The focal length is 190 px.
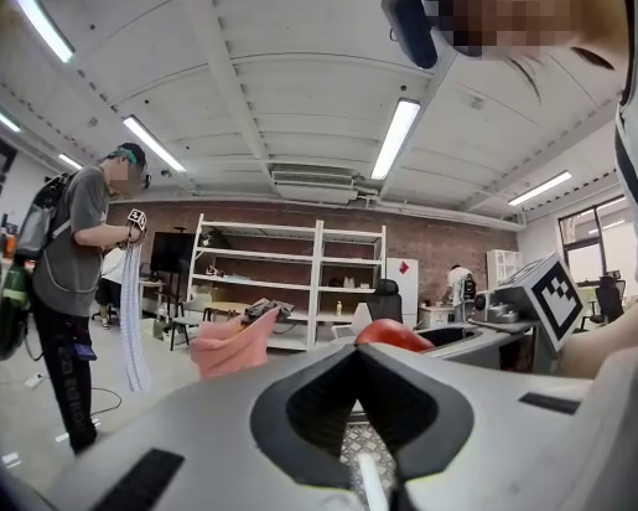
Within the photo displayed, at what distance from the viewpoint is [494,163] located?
1.720 m

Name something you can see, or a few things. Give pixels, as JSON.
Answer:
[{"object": "apple", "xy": [393, 333]}]

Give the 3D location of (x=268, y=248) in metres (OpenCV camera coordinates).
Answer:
(-0.860, -0.115, 3.131)

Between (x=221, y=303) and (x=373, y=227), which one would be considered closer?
(x=221, y=303)

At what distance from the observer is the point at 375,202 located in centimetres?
298.0

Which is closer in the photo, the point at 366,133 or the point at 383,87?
the point at 383,87

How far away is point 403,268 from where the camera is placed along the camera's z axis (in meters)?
2.456

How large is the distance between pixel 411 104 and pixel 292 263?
260.4 centimetres

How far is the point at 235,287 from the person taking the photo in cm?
294.8

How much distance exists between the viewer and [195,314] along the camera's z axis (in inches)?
87.41

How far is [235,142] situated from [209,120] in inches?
17.84

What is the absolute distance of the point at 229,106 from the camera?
1.428 meters

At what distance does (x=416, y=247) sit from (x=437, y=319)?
1314 mm

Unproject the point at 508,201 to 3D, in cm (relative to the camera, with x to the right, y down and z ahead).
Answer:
(299.6, -87.7, 202.0)

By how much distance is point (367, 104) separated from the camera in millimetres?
1494

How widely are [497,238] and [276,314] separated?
4.538 m

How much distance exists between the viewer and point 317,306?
2751 millimetres
